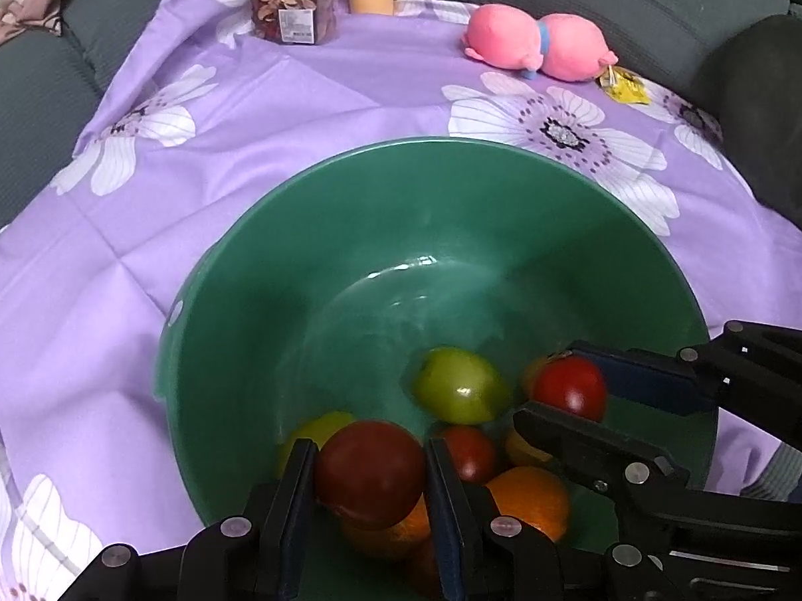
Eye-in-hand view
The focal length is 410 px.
Is the width of the dark red tomato at [369, 465] small enough for fingers that open to 0.064 meters? (Y/N) Answer: Y
Toward the pink plush toy in the image: is the green bowl at [388, 253] moved up or down? Answer: Up
Toward the purple flowered cloth at [56, 406]: must the tan bottle shift left or right in the frame? Answer: Left
depth check: moving the purple flowered cloth at [56, 406] to the dark red tomato at [369, 465], does it go closer to the camera or farther from it? Answer: Closer
If the pink plush toy stays put, which way does the tan bottle go to reach it, right or left? Answer: Right
Would a person carrying the dark red tomato at [369, 465] over to the pink plush toy have to move it toward the right or the left side of the photo? Answer: Right
the spot where the green bowl at [388, 253] is: what camera-relative move (left/right, up/down, forward/back) gets the purple flowered cloth at [56, 406] there? Answer: Right: 0.203 meters / up: 0.085 meters / forward: 0.017 meters
Look at the tan bottle. Is the dark red tomato at [369, 465] closer to the camera than that, or farther? Answer: Closer
